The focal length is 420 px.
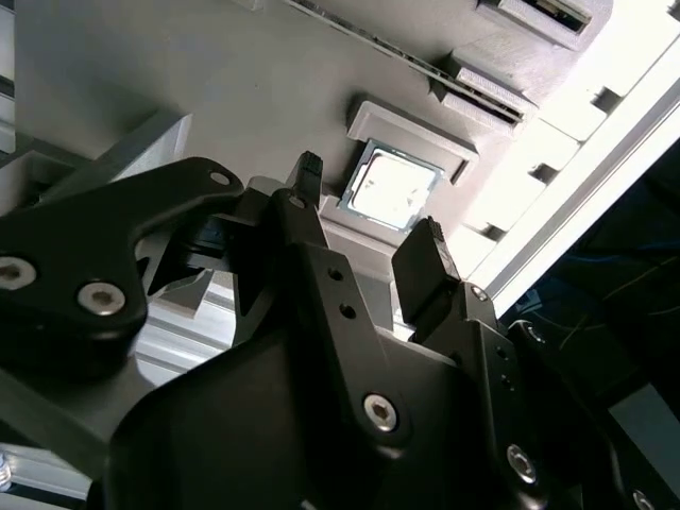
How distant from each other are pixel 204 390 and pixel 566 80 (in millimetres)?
196

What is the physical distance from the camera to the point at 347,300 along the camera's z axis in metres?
0.085

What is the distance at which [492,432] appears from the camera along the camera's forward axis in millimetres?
72

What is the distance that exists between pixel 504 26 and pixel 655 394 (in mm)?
1732

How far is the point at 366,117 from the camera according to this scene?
7.04 inches

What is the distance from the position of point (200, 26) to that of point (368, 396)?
0.547 ft

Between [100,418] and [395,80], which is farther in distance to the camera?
[395,80]

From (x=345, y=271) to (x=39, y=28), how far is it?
178 millimetres

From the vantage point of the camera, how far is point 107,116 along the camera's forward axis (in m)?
0.193

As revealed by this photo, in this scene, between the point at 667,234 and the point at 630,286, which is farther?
the point at 630,286

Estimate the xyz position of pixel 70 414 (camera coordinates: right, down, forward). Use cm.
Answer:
(-3.8, 2.3, 5.8)

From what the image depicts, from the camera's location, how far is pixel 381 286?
0.773 ft

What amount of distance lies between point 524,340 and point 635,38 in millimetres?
148

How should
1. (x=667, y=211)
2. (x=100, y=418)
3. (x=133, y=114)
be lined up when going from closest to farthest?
(x=100, y=418) → (x=133, y=114) → (x=667, y=211)

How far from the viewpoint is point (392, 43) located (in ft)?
0.563

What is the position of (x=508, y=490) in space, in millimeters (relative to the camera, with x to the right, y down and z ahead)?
(26, 36, 64)

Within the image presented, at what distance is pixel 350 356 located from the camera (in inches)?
2.84

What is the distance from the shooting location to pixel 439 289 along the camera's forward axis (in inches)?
5.15

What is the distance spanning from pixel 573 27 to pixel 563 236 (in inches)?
4.52

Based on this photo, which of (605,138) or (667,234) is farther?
(667,234)

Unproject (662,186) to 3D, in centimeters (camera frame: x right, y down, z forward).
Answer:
(80.7, -16.5, 103.7)

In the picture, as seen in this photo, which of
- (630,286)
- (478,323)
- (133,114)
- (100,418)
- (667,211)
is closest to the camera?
(100,418)

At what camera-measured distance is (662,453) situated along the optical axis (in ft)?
4.491
